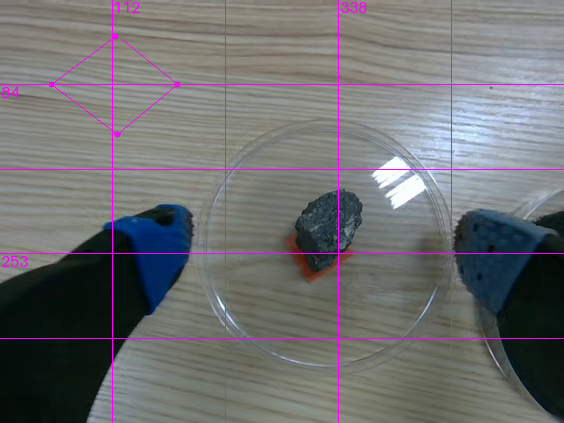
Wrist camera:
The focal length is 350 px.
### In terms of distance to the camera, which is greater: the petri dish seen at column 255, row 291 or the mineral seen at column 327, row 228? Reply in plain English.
The petri dish lies farther out.

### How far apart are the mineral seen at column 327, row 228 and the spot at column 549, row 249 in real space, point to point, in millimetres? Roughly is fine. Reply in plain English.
They're about 60 millimetres apart.

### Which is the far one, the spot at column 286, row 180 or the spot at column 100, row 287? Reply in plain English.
The spot at column 286, row 180.

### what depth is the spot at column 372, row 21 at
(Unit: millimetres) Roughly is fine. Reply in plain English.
Approximately 144 millimetres.

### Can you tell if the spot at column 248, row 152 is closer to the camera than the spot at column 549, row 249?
no

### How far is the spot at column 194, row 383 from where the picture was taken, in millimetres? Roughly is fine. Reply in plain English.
Close to 137 millimetres.

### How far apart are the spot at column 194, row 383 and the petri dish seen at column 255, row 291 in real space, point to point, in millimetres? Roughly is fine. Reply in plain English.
44 millimetres or so.

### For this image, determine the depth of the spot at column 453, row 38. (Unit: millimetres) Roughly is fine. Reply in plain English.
140 millimetres, roughly.

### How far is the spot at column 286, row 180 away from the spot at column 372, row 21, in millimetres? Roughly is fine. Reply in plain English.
It's about 77 millimetres.

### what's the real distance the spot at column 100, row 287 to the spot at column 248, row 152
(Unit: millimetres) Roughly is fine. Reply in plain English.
They're about 85 millimetres apart.

